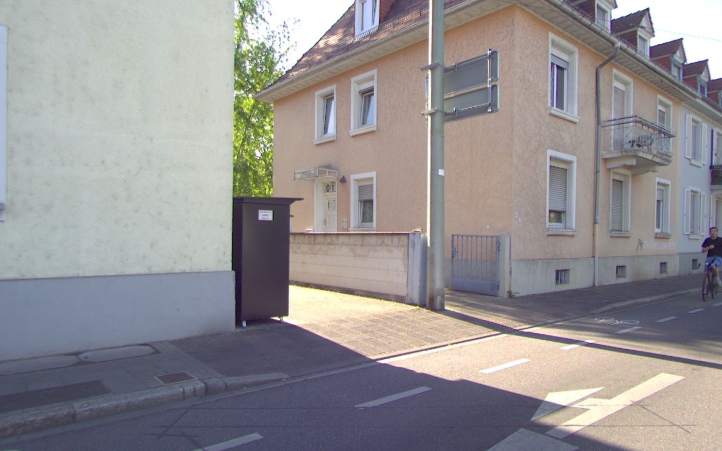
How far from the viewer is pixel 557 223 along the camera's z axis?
14143 mm

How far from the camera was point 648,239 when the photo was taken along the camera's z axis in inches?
715

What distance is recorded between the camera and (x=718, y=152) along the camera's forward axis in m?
23.8

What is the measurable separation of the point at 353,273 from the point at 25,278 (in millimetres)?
7103

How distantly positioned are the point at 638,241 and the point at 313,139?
1245 centimetres

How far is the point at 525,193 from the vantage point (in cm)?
1256

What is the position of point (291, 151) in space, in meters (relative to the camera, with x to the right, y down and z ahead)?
(-2.89, -2.94, 19.96)

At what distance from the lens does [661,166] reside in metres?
18.9

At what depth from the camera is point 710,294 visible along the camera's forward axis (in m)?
13.8

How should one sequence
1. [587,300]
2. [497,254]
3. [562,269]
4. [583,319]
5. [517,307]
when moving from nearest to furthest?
[583,319] < [517,307] < [587,300] < [497,254] < [562,269]

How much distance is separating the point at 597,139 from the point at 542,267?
5010 mm

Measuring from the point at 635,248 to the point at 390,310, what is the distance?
40.8 ft

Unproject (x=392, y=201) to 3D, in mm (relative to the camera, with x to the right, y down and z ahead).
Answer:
(997, -736, 15458)

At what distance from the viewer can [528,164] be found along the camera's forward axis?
1267 centimetres

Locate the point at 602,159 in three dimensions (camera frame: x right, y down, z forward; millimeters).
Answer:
(7702, -2005, 15561)

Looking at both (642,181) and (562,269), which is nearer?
(562,269)

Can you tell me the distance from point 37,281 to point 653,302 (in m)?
12.8

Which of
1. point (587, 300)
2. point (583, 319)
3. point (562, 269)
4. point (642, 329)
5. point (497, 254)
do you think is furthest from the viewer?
point (562, 269)

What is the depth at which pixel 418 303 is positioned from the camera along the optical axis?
973 centimetres

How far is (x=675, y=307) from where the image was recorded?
37.4ft

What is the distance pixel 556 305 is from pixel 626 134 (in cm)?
723

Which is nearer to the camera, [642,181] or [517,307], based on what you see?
[517,307]

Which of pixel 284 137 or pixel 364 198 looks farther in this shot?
pixel 284 137
